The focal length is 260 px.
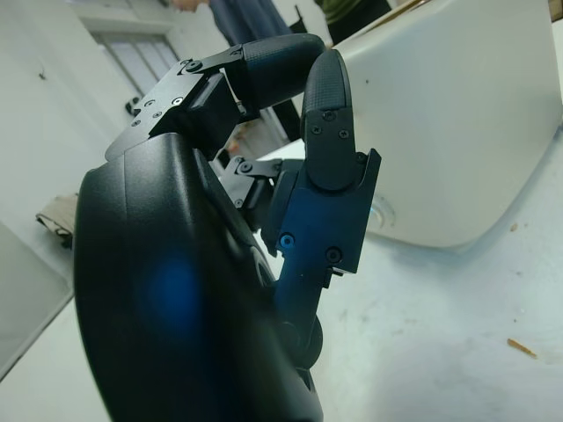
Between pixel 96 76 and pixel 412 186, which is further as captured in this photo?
pixel 96 76

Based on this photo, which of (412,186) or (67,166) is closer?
(412,186)

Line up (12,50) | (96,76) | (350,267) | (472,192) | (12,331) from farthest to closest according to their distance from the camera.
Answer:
(96,76) > (12,50) > (12,331) > (472,192) > (350,267)

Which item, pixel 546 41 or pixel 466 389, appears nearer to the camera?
pixel 466 389

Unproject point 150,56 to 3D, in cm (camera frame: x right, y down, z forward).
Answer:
(-133.9, -159.5, 281.3)

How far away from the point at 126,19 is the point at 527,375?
3.29m

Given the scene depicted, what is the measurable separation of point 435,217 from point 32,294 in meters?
1.62

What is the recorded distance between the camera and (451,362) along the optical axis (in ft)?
0.47

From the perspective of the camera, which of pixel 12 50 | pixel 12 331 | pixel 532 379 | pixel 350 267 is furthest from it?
pixel 12 50

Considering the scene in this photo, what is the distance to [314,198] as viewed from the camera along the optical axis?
0.08 m

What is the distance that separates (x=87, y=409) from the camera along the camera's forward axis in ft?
0.89

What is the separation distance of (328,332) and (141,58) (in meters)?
3.27

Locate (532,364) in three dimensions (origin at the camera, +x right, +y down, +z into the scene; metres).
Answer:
(0.128, 0.079, 0.124)

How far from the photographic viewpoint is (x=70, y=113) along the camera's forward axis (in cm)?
167.6

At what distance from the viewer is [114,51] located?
2.40 m

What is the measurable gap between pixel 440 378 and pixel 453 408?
0.049ft

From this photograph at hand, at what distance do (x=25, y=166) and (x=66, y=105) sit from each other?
54.4cm

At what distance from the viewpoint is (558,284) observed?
14.5 centimetres

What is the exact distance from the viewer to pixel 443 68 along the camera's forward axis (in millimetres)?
136

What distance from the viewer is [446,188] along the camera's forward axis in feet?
0.54

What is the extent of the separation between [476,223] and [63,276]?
1.69 m

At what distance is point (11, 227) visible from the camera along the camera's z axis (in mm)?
1210

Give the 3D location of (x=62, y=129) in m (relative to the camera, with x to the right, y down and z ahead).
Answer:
(-1.304, -0.457, 1.587)
